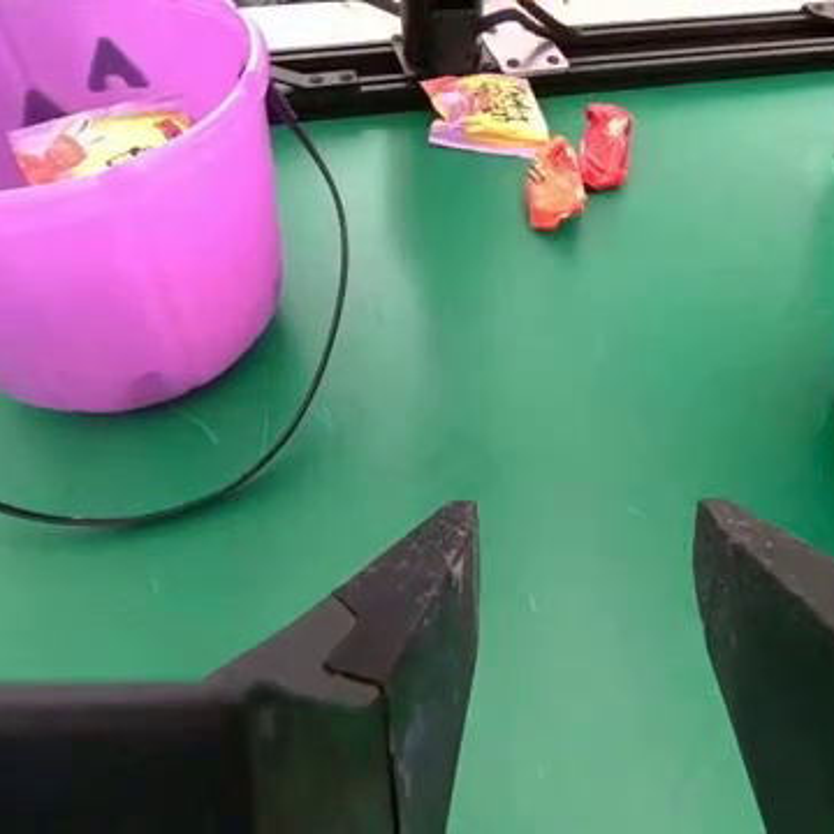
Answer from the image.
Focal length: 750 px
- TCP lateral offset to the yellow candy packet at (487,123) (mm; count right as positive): -28
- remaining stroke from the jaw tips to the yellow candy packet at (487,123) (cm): 43.2
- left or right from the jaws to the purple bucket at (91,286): left
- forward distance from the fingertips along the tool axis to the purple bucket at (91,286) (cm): 16.7
